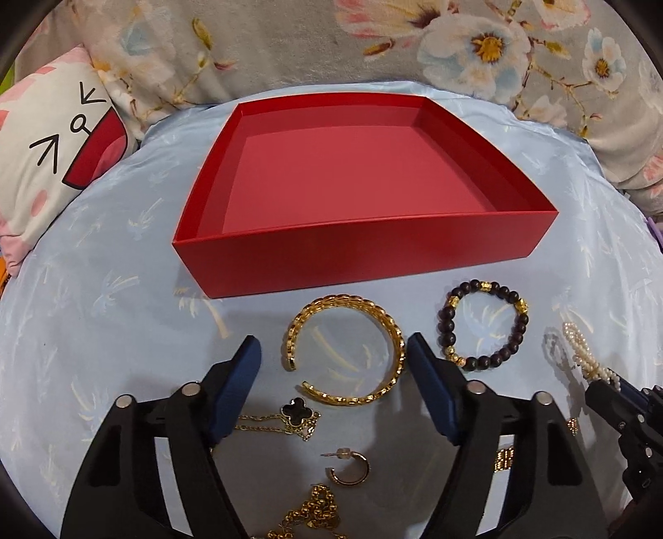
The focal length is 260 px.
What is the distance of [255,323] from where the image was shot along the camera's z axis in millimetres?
132

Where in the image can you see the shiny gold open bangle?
(390,332)

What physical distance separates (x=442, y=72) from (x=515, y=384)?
18.65 inches

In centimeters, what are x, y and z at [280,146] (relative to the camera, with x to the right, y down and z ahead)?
(-5.8, -13.7, 25.8)

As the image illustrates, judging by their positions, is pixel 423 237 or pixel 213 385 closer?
pixel 213 385

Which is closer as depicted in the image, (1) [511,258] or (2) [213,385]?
(2) [213,385]

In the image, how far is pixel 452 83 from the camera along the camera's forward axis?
0.335 metres

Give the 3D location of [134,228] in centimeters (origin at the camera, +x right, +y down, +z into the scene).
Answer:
(-18.6, -3.9, 18.4)

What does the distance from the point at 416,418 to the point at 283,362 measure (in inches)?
2.77

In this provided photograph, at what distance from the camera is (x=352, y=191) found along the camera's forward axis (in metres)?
0.205

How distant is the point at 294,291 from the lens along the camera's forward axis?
145 millimetres

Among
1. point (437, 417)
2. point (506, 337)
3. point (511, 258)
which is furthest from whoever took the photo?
point (511, 258)

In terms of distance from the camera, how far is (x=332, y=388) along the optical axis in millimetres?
110

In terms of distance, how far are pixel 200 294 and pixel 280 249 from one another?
6.8 cm

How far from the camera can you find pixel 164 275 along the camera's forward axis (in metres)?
0.151

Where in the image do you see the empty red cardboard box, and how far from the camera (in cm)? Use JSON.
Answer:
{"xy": [361, 249], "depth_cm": 12.5}

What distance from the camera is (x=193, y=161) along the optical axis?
9.96 inches

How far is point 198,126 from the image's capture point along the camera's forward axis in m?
0.282

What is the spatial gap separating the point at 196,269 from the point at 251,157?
6.86 inches
